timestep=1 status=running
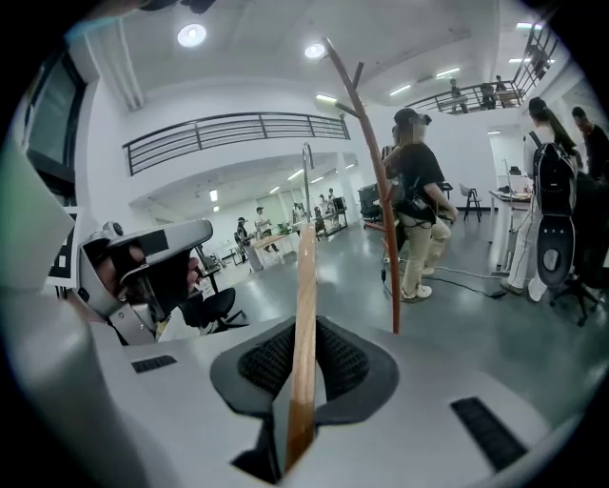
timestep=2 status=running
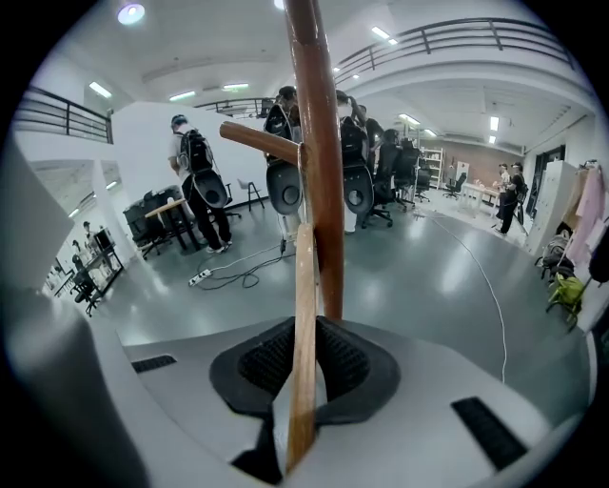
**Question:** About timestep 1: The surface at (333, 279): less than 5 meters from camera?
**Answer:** Yep.

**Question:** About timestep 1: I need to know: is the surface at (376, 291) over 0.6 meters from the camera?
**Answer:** Yep.

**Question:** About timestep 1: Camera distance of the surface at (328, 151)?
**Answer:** 4.01 meters.

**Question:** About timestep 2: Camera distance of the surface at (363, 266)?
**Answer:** 1.26 meters.

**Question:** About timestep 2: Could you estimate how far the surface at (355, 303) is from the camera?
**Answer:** 0.96 meters.

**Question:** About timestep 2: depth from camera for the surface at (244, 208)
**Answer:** 3.62 meters.

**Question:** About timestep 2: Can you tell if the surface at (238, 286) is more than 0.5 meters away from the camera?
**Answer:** Yep.

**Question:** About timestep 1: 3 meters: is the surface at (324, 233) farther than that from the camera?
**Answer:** Yep.

